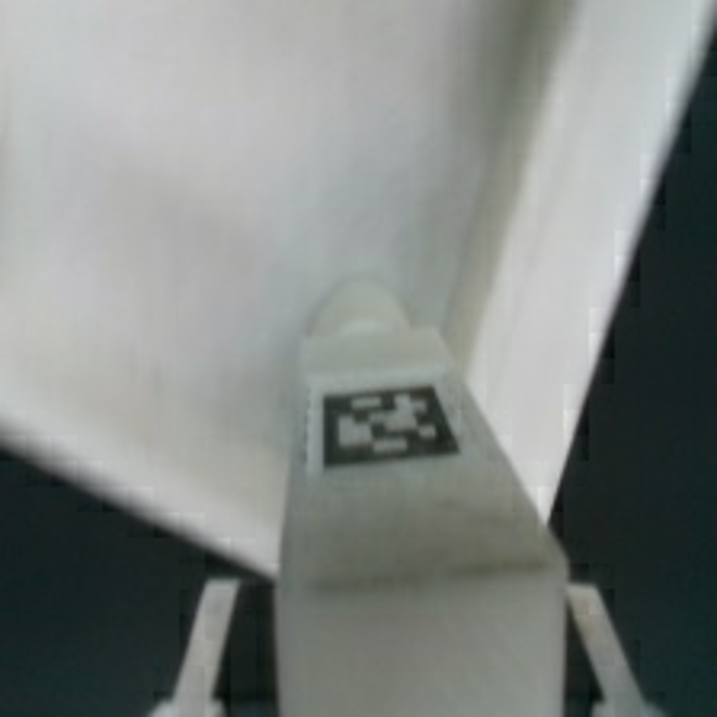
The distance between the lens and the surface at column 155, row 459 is 116 mm.
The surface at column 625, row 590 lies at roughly 159 mm from the camera.
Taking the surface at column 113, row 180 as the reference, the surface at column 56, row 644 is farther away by 22 mm.
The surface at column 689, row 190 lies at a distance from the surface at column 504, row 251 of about 66 mm.
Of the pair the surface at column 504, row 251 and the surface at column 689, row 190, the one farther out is the surface at column 689, row 190.
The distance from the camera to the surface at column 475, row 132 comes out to 133 mm.
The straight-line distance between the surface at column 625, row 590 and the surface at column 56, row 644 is 174 mm.
